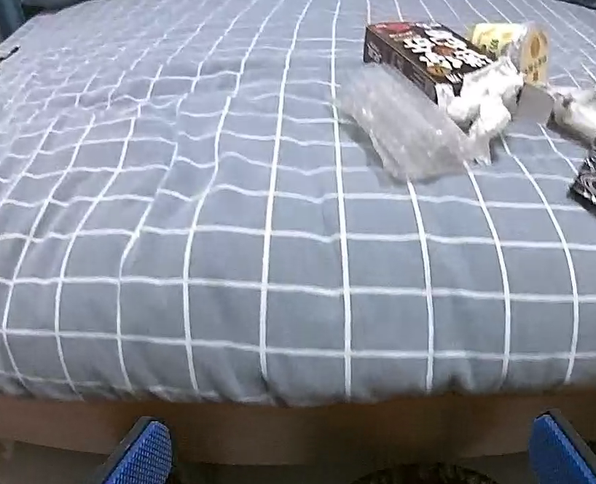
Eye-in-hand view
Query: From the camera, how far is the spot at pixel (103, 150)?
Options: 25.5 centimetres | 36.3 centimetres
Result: 36.3 centimetres
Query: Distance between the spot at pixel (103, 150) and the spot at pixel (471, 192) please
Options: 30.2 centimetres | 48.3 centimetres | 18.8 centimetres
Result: 30.2 centimetres
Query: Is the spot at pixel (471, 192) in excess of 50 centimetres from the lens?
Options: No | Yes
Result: No
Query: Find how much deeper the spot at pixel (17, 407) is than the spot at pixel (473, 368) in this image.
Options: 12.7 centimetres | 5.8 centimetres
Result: 12.7 centimetres
